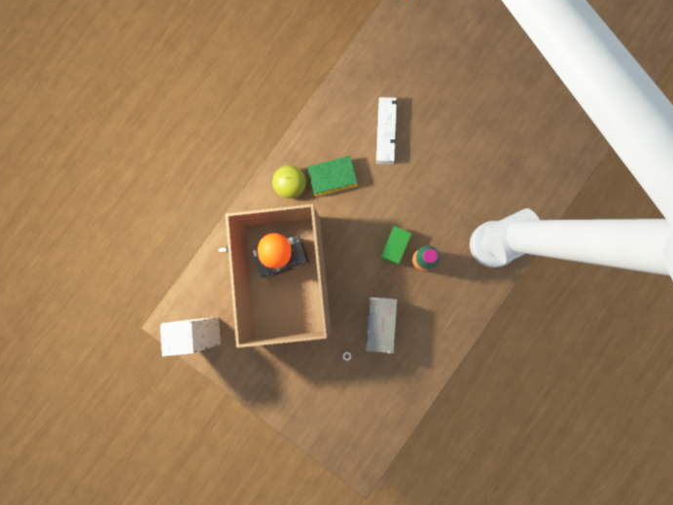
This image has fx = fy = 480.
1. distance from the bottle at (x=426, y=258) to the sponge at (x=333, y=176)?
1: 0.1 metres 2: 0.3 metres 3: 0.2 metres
2
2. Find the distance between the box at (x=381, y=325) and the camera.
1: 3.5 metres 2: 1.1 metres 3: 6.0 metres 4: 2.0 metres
2
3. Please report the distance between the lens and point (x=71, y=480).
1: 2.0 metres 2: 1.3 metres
1
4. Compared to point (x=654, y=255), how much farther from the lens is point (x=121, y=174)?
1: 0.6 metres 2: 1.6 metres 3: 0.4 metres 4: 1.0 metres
2
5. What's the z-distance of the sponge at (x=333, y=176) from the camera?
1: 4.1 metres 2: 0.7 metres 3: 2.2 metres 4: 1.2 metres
4
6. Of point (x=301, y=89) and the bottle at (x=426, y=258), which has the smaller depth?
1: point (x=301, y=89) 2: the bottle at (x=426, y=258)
2
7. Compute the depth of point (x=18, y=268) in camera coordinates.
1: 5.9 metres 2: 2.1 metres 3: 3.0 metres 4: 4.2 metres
2
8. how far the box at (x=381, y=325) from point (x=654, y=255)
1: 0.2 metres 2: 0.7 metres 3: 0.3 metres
2
